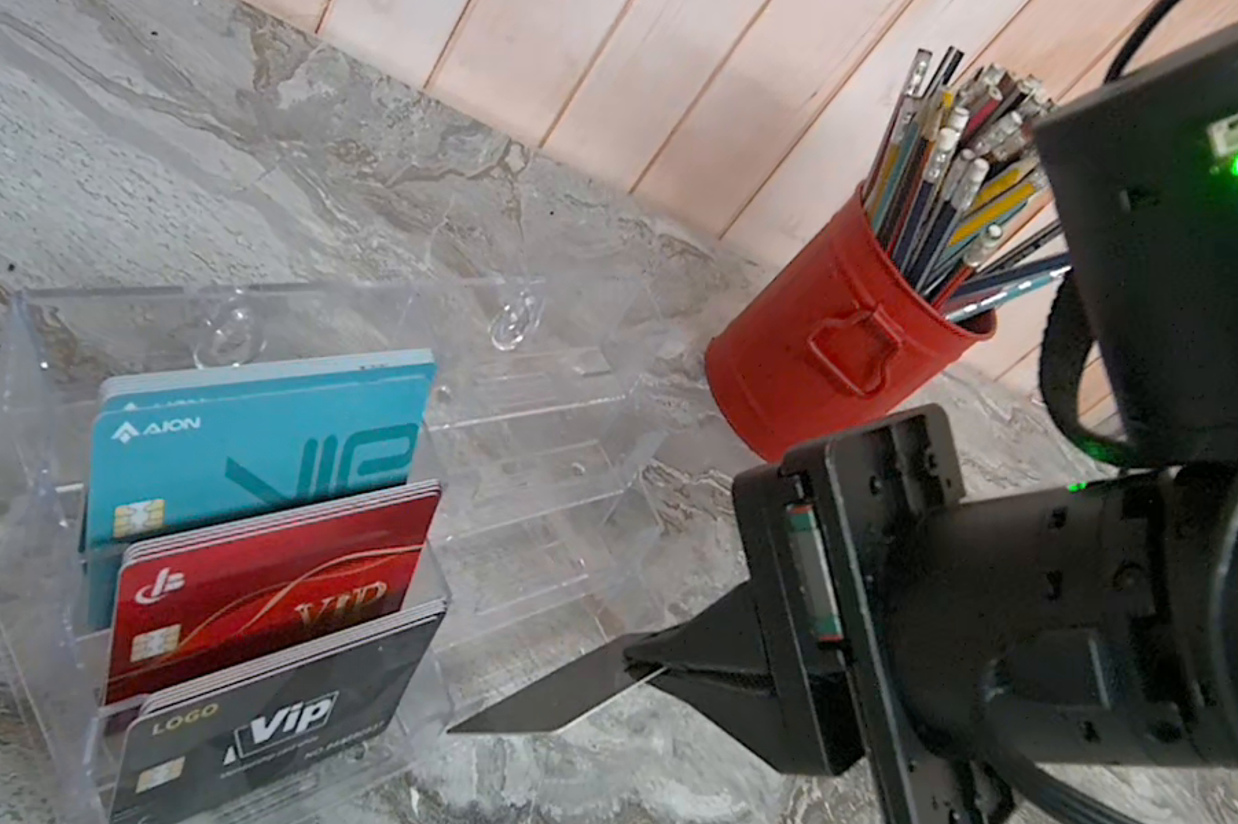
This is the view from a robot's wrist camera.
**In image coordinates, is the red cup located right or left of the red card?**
Right

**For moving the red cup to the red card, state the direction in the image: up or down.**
Down

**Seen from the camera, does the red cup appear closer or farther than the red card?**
Farther

